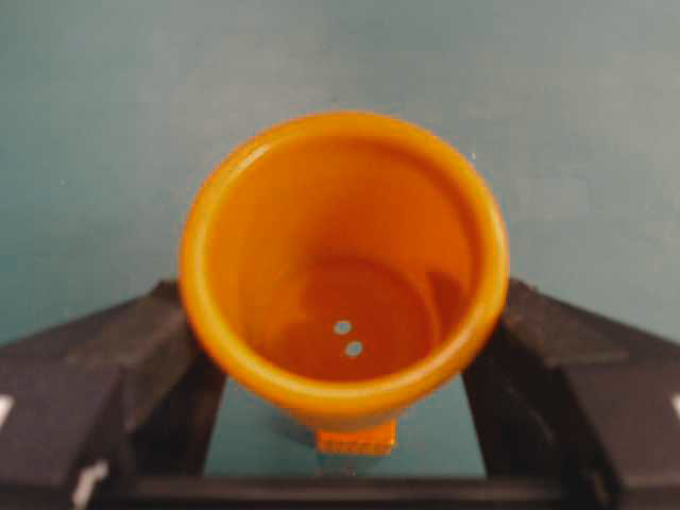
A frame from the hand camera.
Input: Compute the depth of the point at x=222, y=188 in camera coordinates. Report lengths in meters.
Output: 0.119 metres.
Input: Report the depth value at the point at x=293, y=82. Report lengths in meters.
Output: 0.304 metres.
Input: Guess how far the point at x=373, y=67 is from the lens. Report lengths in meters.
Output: 0.309 metres.
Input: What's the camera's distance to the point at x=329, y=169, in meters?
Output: 0.133 metres.
